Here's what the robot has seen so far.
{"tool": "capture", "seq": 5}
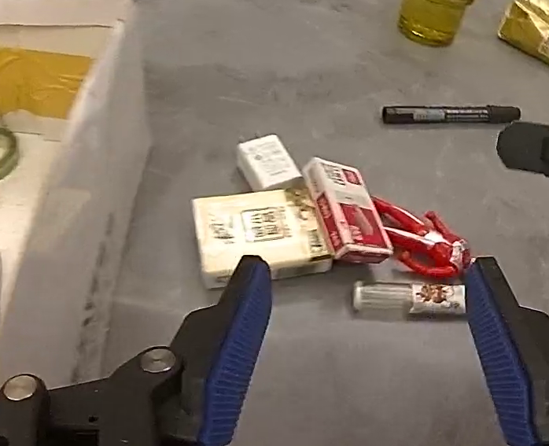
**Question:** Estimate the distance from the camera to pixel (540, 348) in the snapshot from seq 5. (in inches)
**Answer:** 3.2

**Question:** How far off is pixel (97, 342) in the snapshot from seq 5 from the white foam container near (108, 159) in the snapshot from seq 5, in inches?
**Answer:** 3.8

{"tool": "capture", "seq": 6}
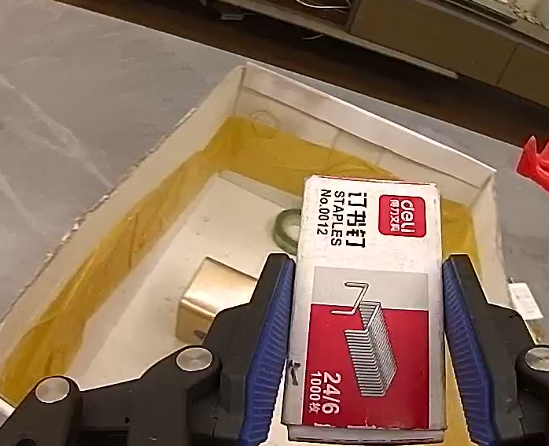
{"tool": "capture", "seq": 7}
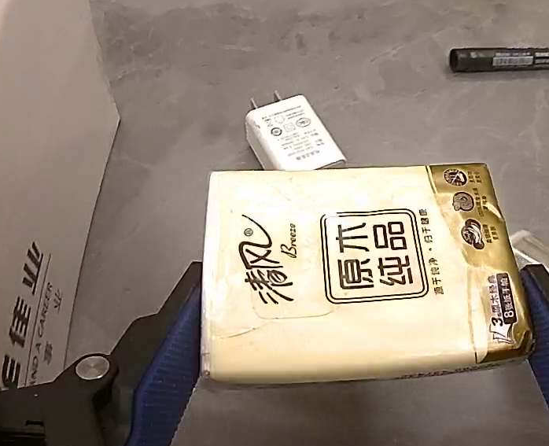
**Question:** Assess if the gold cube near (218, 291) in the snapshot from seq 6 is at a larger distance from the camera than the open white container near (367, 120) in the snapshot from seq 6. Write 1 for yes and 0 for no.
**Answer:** 0

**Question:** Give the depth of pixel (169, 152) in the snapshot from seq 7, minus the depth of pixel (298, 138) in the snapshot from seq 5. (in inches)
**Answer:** -5.5

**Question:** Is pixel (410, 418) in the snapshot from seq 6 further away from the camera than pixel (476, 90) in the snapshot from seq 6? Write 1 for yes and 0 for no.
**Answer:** 0

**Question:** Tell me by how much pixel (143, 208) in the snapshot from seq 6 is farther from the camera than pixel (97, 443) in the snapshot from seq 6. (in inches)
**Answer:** 8.3

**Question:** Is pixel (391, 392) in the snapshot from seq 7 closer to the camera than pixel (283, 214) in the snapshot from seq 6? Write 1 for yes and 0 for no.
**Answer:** 1

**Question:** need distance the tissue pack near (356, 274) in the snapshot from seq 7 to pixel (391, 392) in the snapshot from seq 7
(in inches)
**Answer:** 3.4

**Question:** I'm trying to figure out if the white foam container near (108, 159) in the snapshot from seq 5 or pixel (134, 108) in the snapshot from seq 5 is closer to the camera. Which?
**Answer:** white foam container near (108, 159) in the snapshot from seq 5

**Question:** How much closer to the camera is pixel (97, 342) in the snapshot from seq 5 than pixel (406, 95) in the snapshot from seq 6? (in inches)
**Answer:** 56.5

